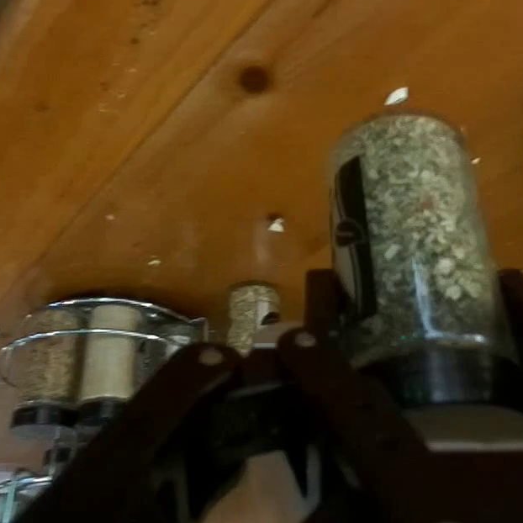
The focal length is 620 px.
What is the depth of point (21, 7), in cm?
27.4
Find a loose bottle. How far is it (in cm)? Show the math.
Position in the image: (247, 309)
Edge pixels: (228, 317), (277, 319)
Size in pixels = sqrt((277 - 228)^2 + (319 - 317)^2) = 49 px
Actual size: about 3.9 cm
Depth = focal length * actual size / size in pixels = 620 * 3.9 / 49 = 49.3 cm
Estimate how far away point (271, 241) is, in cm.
44.5
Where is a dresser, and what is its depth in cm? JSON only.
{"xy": [175, 179], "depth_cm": 38.0}
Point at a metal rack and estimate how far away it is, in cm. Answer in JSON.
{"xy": [99, 331], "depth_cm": 44.7}
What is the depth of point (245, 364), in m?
0.123
